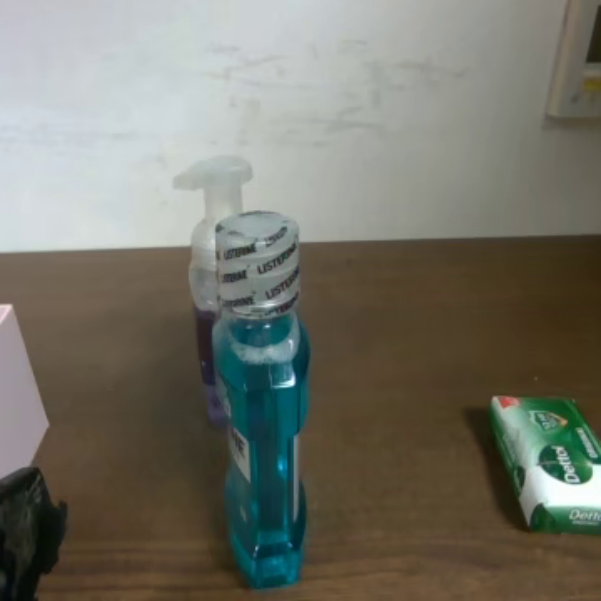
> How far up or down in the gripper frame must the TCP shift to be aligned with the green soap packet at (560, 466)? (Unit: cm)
Go 13.1cm down.
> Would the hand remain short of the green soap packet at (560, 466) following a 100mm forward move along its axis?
yes
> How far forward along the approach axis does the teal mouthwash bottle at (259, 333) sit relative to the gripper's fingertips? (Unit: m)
The teal mouthwash bottle at (259, 333): 0.108m.
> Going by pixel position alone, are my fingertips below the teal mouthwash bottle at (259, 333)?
Yes.
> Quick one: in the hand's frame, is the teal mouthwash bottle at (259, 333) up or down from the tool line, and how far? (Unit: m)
You'd move 0.025m down.
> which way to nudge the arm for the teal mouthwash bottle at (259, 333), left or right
left
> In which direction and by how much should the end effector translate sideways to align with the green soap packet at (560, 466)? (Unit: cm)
Just about 13.4cm to the right.
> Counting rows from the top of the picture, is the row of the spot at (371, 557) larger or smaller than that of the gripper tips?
The row number is larger for the spot at (371, 557).
